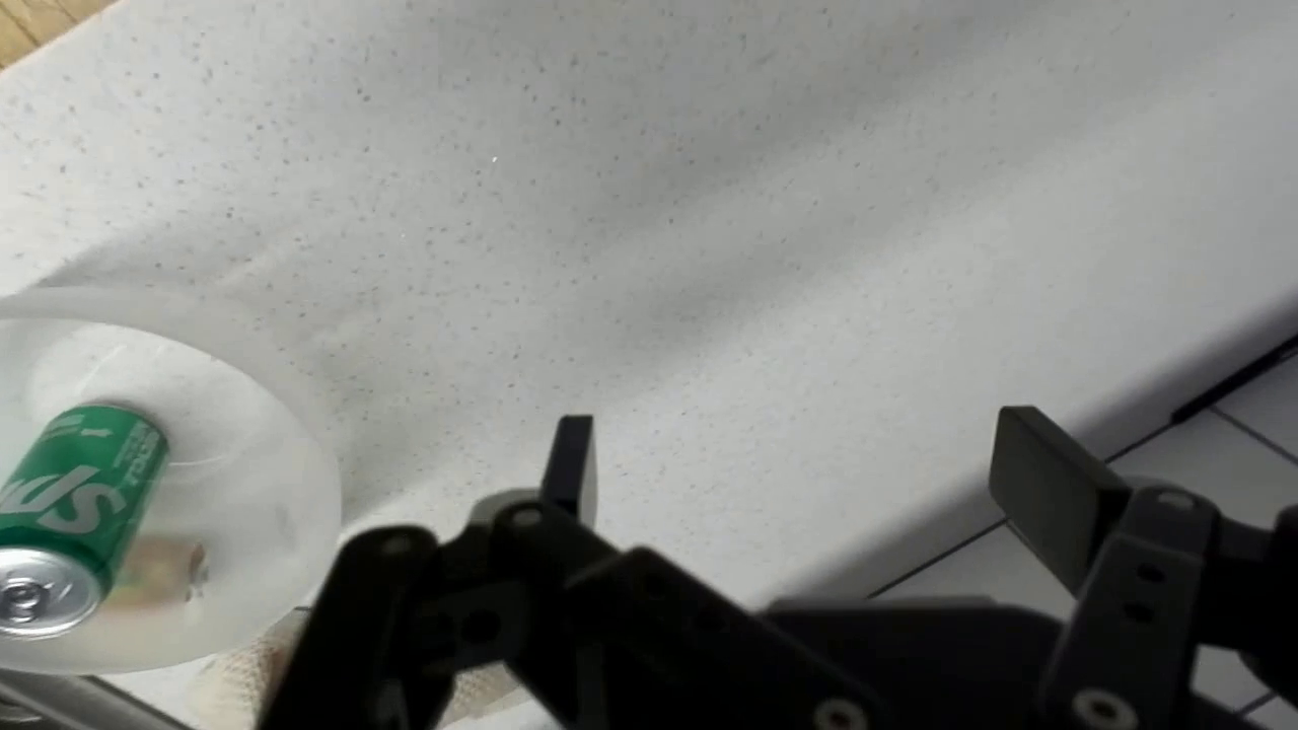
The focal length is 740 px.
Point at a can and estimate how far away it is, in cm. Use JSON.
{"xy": [78, 488], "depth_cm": 32.9}
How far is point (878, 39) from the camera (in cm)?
40.2
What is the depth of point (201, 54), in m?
0.320
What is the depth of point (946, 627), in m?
0.090
